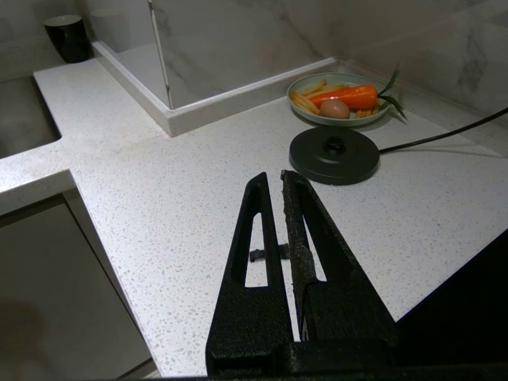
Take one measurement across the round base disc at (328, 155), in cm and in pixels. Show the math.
Actual size ≈ 14.0 cm
Endpoints: (289, 153), (379, 158)
Size in the image = √((379 - 289)² + (158 - 153)²) = 90 px
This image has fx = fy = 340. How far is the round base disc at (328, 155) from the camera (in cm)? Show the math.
Depth = focal length · actual size / size in the image = 340 · 14.0 / 90 = 52.9 cm
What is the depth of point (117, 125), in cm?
66.1
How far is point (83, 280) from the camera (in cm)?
74.0
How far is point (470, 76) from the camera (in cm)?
56.1
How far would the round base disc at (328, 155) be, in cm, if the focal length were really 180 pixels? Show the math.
Depth = focal length · actual size / size in the image = 180 · 14.0 / 90 = 28.0 cm
